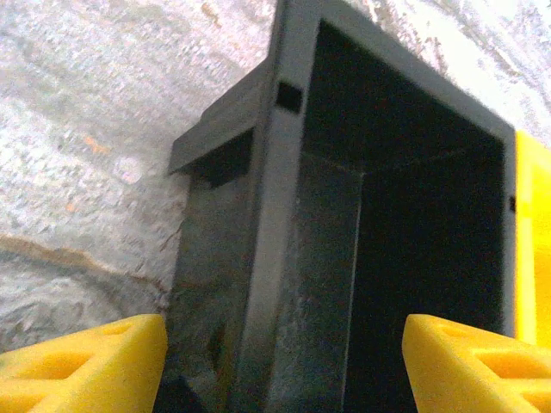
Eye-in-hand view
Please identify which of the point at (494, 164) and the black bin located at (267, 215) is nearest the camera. The black bin located at (267, 215)
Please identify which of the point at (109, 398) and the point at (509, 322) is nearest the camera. The point at (109, 398)
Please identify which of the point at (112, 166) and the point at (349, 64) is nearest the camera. The point at (349, 64)
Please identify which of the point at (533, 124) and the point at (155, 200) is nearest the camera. The point at (155, 200)
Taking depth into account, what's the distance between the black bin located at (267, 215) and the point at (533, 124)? About 40.9cm
